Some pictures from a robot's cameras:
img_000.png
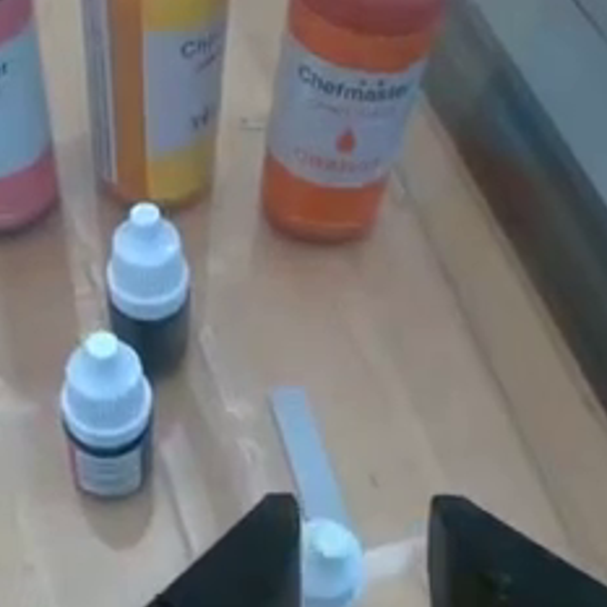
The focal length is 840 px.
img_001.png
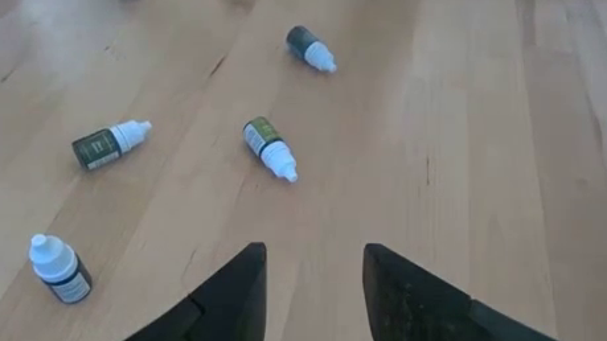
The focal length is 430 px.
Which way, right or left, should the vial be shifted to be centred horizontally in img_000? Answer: Right.
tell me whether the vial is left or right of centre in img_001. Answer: Left.
